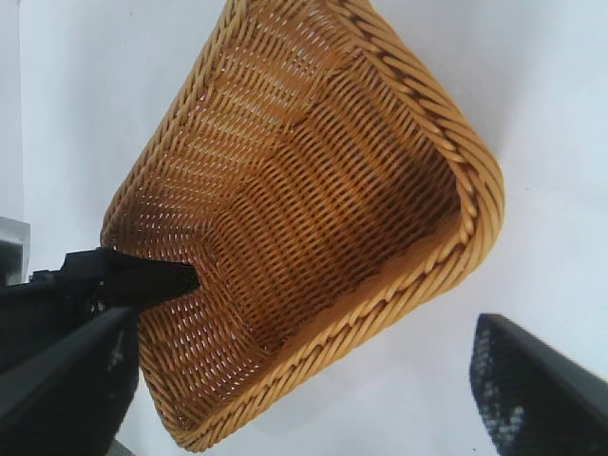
viewer distance to the spot at pixel <256, 223>:
37.6 cm
straight-line distance the spot at pixel <537, 313> to the spot at pixel <281, 157>:
19.4 cm
closer to viewer the spot at pixel <281, 157> vs the spot at pixel <537, 313>:
the spot at pixel <537, 313>
depth of the spot at pixel <114, 91>:
50.8 cm
greater camera distance (the spot at pixel <408, 152>, the spot at pixel <294, 142>):
the spot at pixel <294, 142>
depth to the spot at pixel <174, 256>:
38.1 cm
